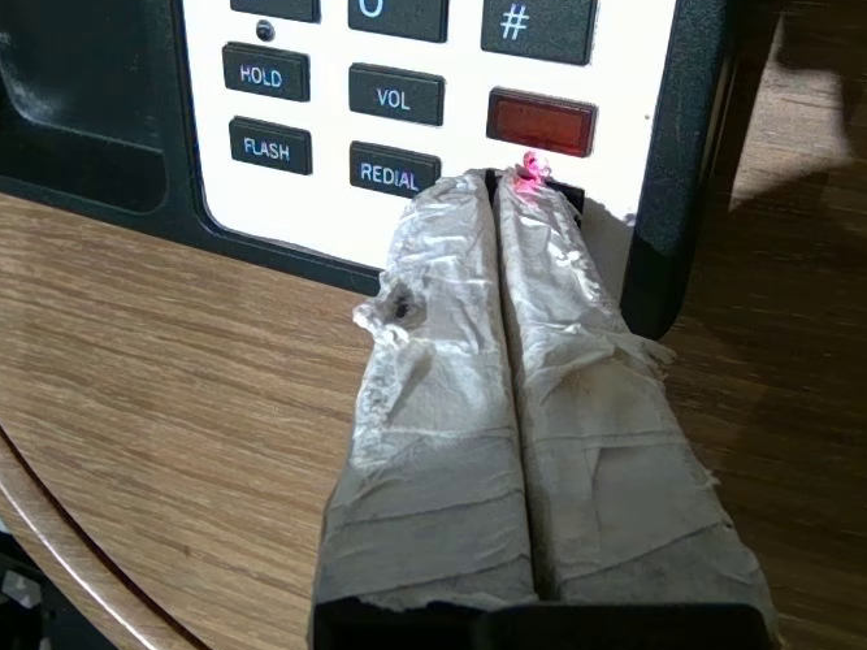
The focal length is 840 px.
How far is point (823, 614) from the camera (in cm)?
16.6
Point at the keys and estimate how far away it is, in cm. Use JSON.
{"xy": [394, 4], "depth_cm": 11.7}
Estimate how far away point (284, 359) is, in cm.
19.5
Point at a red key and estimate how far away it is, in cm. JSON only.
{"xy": [541, 124], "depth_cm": 11.7}
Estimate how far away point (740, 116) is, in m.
0.137
